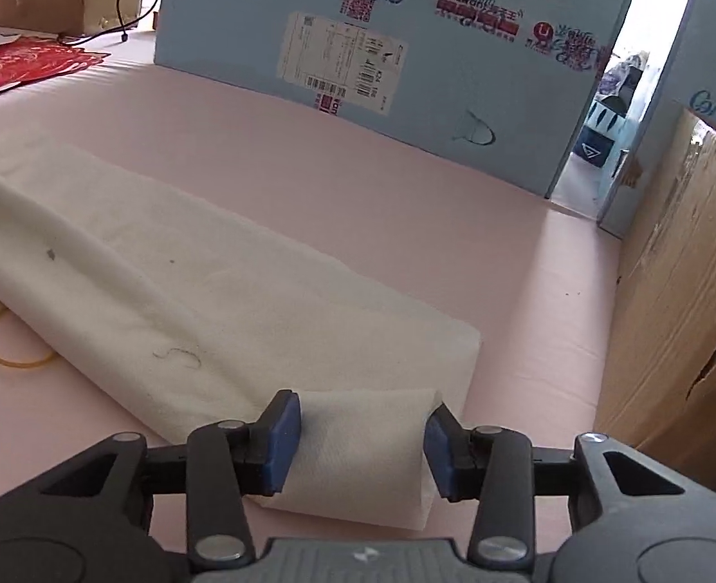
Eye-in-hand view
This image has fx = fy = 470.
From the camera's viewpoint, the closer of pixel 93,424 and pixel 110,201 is pixel 93,424.
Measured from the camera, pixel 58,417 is 14 cm away.
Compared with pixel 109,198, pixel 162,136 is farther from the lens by 9 cm.
